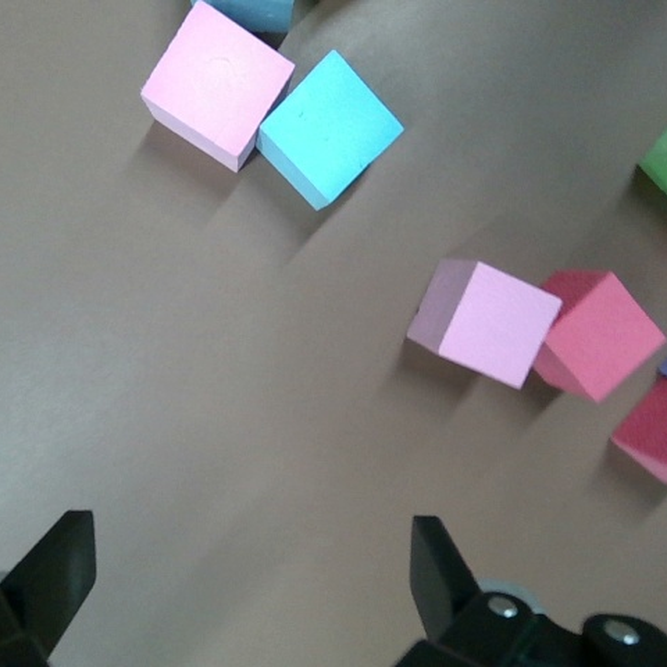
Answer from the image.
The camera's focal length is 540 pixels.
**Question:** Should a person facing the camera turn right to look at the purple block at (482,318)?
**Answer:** No.

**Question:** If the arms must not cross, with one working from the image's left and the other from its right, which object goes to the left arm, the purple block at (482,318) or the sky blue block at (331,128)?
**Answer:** The sky blue block.

